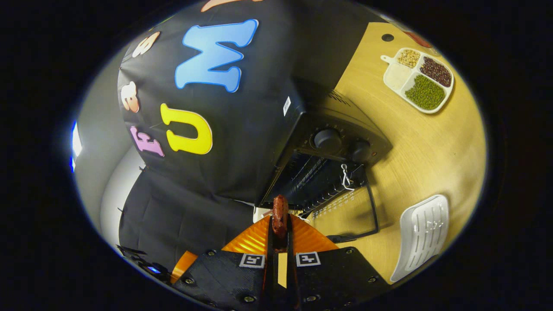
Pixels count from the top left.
Tell me the distance from the viewpoint to the open oven. In cm, please. Don't guess: give missing if it isn't shown.
16.1
i need the depth for the surface at (356, 143)
In cm, please.
17.7
is the reddish sausage closer than 20 cm to the camera
(yes/no)
Don't guess: give missing if it isn't shown.
yes
